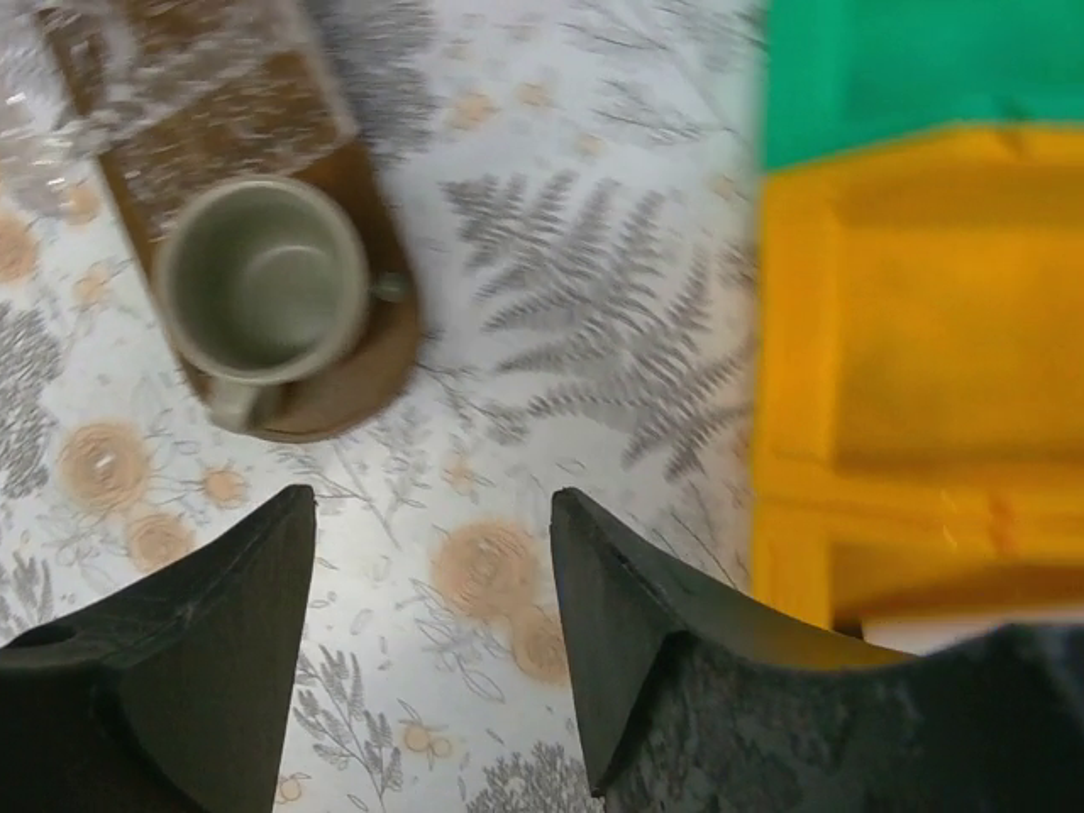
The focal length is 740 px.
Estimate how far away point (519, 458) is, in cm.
30.8
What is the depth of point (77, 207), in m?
0.318
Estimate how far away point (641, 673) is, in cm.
8.6
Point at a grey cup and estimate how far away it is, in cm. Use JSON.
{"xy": [261, 266], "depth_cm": 27.3}
